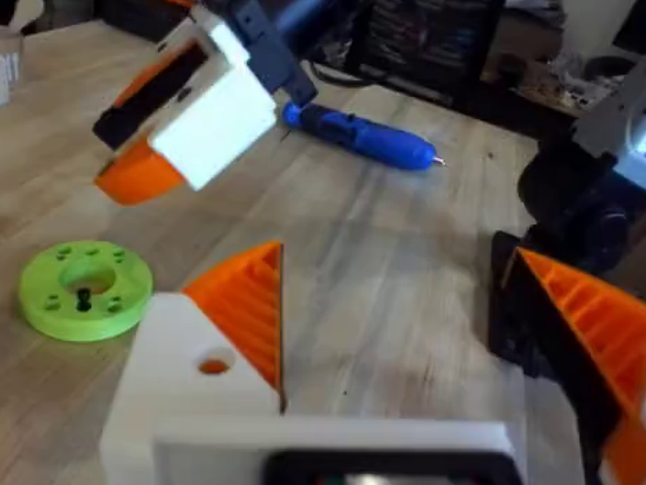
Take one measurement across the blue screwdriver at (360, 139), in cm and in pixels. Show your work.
Actual size ≈ 4.6 cm
Opposite edges: (356, 153), (367, 120)
Apparent size = √((367 − 356)² + (153 − 120)²) = 35 px
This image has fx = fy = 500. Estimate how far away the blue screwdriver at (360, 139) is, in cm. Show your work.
Distance from the camera = focal length × actual size ÷ apparent size = 500 × 4.6 ÷ 35 = 65.7 cm
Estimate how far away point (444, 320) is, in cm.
45.7
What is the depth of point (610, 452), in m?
0.110
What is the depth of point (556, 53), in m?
2.045
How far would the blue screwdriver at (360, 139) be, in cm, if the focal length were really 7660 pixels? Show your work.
Distance from the camera = focal length × actual size ÷ apparent size = 7660 × 4.6 ÷ 35 = 1006.7 cm
